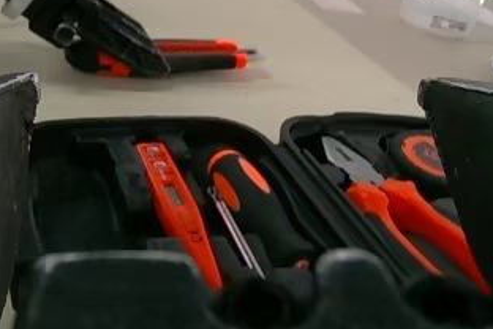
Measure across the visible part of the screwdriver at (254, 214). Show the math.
Actual size ≈ 2.4 cm
Endpoints: (240, 225), (279, 198)
Size in the image = √((279 − 240)² + (225 − 198)²) = 47 px
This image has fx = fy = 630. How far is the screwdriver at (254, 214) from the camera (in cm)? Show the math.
Depth = focal length × actual size / size in the image = 630 × 2.4 / 47 = 32.2 cm
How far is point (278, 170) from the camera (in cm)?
33.9
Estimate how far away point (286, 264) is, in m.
0.273
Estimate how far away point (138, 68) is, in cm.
45.8
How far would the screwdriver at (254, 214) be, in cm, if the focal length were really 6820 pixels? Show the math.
Depth = focal length × actual size / size in the image = 6820 × 2.4 / 47 = 348.3 cm
